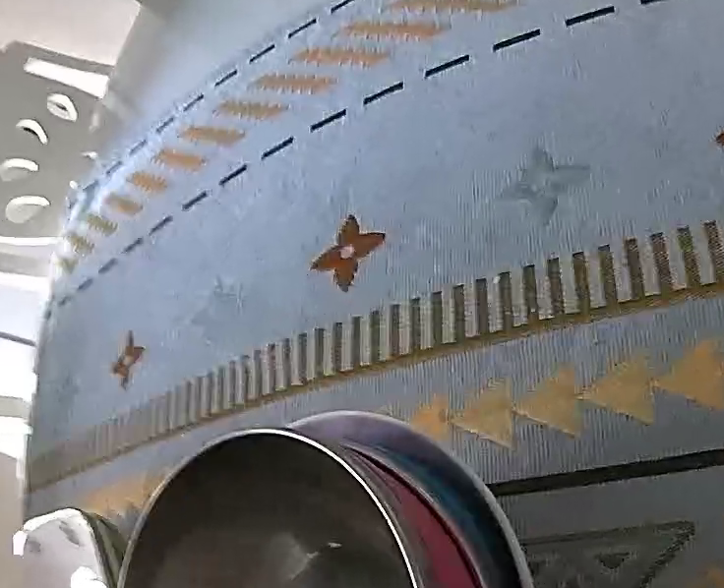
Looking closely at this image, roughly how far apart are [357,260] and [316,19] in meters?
0.245

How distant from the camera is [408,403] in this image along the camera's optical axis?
249mm

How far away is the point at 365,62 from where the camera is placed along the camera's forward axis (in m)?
0.370

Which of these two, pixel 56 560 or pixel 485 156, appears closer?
pixel 485 156

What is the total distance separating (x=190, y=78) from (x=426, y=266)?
0.387 metres

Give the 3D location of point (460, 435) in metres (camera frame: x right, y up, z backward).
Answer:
(0.038, -0.055, -0.229)

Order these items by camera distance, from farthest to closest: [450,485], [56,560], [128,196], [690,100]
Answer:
[128,196]
[56,560]
[690,100]
[450,485]

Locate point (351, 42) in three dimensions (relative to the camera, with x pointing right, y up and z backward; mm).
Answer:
(-14, 173, -391)

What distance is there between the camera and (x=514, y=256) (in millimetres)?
246

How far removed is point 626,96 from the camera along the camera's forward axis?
0.246m

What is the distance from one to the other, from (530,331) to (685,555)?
4.03 inches

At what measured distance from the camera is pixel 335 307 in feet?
0.975

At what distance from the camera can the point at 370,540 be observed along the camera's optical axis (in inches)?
5.92

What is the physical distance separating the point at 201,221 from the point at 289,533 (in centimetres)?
29.2

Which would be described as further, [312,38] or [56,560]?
[312,38]

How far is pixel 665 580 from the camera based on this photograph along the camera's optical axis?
0.161m

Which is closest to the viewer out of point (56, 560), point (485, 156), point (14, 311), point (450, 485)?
point (450, 485)

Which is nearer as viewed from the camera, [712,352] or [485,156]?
[712,352]

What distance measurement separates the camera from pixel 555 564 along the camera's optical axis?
0.186 meters

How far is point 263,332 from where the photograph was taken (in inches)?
12.80

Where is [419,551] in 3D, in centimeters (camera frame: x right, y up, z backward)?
(1.2, -5.5, -12.2)

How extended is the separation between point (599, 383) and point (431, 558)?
109mm

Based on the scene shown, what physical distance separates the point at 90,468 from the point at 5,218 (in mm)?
435
